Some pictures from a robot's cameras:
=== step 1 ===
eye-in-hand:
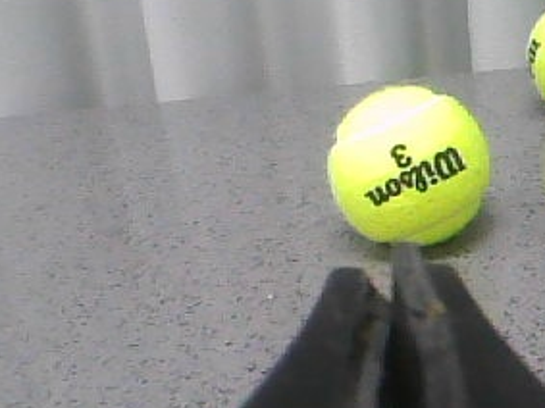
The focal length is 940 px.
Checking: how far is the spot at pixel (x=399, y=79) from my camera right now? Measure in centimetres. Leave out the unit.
67
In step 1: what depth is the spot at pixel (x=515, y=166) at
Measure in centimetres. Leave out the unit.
47
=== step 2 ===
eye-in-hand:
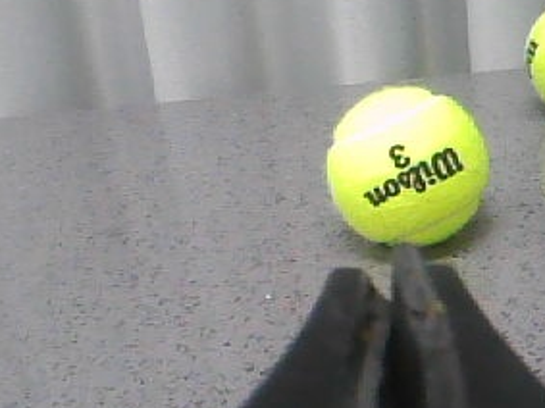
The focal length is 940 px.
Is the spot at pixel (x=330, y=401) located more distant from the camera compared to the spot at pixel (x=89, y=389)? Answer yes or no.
no
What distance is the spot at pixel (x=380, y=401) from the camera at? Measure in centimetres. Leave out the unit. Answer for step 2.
10
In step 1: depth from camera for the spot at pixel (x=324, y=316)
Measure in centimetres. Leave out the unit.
11
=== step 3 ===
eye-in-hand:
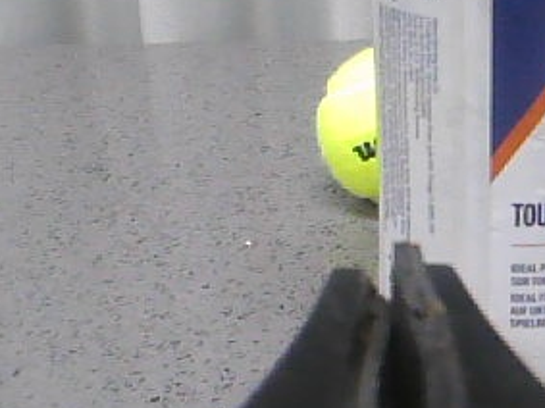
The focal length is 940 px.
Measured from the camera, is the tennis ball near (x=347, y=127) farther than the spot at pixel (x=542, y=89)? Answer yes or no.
yes
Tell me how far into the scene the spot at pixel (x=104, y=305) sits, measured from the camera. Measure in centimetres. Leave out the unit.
34
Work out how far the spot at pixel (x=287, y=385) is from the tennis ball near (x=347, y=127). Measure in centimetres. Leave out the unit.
28
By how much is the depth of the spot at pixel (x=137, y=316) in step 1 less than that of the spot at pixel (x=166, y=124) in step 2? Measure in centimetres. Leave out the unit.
25
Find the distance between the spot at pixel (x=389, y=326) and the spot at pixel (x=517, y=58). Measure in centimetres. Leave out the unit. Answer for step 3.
11
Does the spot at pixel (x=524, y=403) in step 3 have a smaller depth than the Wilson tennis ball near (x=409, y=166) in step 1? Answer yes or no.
yes
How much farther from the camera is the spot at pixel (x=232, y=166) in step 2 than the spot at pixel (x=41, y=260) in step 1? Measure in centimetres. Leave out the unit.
8
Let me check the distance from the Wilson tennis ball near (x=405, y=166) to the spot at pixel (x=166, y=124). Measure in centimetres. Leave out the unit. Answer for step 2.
30
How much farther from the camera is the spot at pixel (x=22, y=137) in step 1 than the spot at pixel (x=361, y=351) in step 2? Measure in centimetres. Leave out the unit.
56
